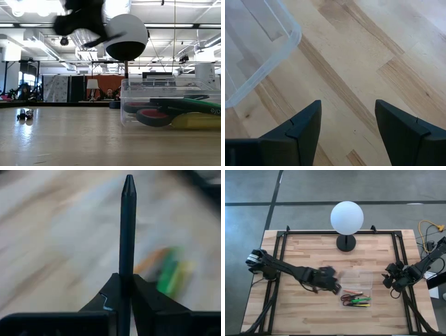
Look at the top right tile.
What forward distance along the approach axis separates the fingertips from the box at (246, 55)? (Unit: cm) About 11.4 cm.
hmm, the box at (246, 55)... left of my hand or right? Left.
